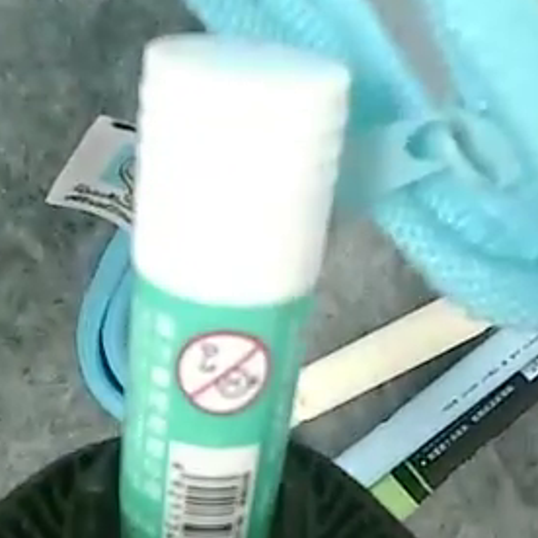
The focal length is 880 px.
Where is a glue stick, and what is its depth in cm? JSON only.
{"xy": [242, 117], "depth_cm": 8.7}
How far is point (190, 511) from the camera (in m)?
0.111
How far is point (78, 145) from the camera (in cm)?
20.6
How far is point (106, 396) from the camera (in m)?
0.216
